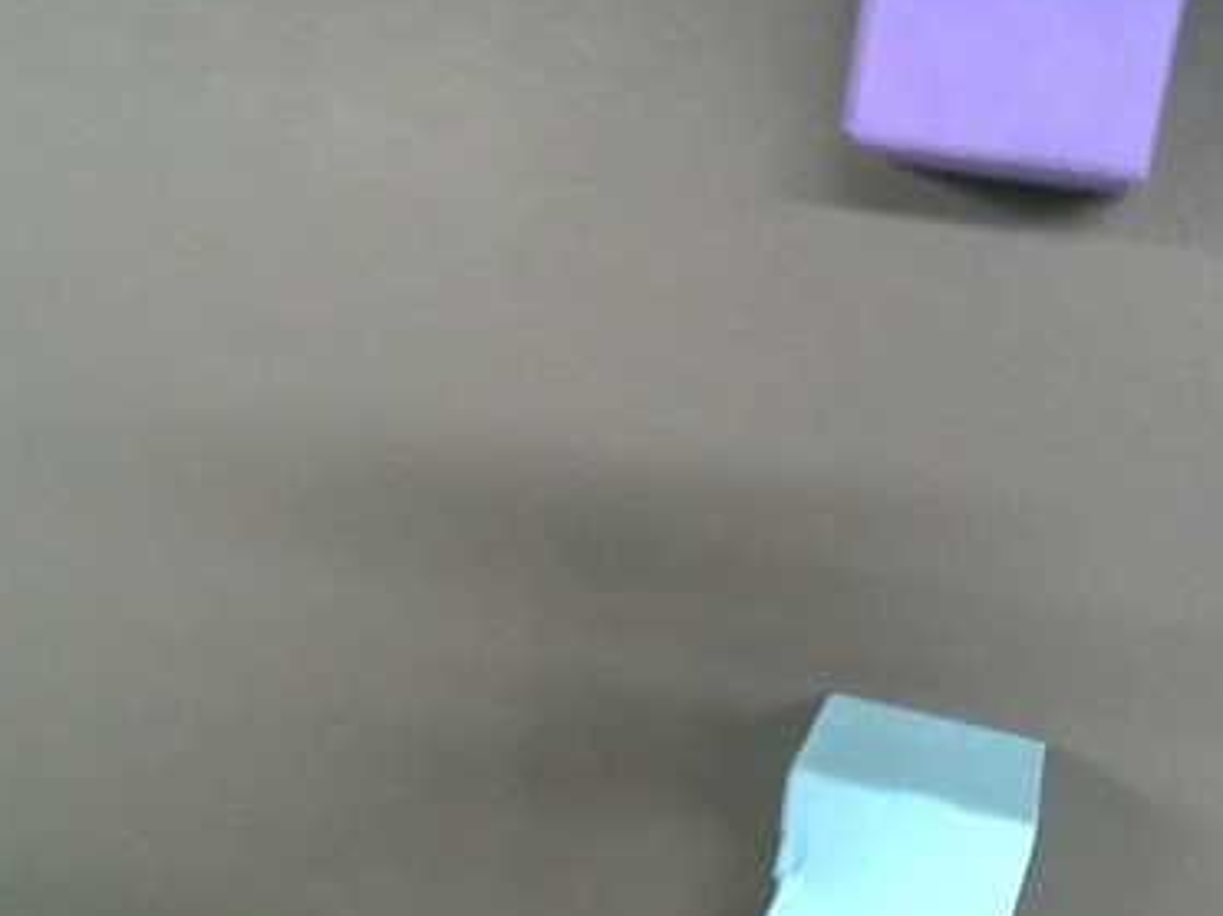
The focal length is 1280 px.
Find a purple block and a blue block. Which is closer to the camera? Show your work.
Purple block: pixel (1026, 11), depth ≈ 25.3 cm
Blue block: pixel (898, 881), depth ≈ 29.6 cm
Comparison: 25.3 < 29.6
Closer to the camera: purple block
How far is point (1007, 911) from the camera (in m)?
0.29
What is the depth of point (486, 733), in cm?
38.2
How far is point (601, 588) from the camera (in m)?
0.36
